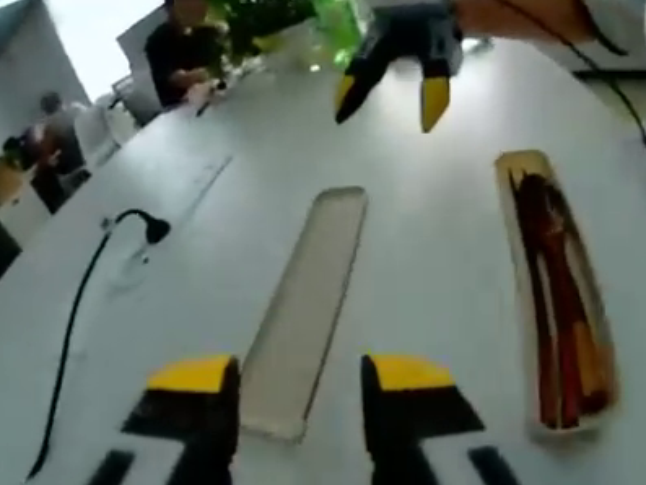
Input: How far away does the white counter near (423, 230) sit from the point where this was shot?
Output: 27.5 cm
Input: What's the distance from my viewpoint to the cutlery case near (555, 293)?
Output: 18.6 cm
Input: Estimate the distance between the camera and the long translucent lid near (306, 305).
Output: 25.6 cm
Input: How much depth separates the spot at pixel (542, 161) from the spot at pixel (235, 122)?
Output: 42.5 cm
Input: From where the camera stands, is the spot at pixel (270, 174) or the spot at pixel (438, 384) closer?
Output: the spot at pixel (438, 384)
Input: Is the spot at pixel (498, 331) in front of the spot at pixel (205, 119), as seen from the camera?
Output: yep
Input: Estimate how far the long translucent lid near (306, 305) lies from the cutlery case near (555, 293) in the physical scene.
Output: 18.1 cm
